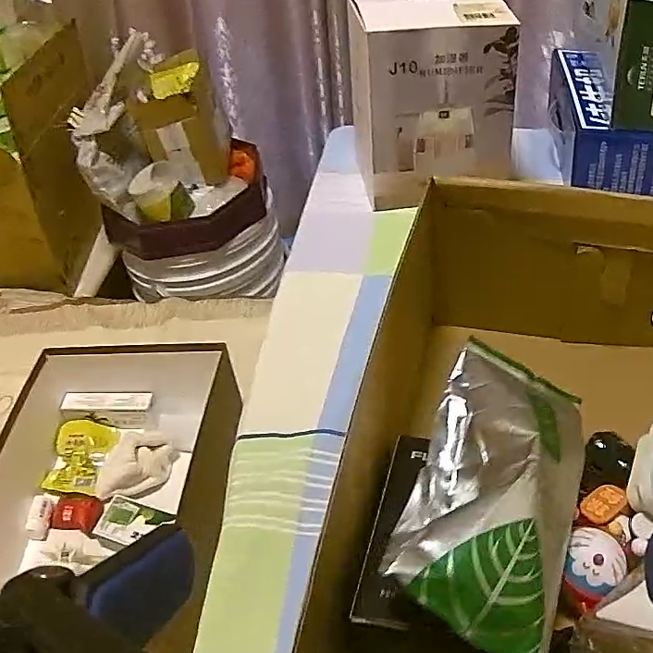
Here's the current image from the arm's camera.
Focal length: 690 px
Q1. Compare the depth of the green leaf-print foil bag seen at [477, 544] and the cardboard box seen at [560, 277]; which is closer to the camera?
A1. the green leaf-print foil bag

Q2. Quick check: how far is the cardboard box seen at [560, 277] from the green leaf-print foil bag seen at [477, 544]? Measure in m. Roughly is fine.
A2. 0.25 meters

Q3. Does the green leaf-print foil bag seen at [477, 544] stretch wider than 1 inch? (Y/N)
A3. Y

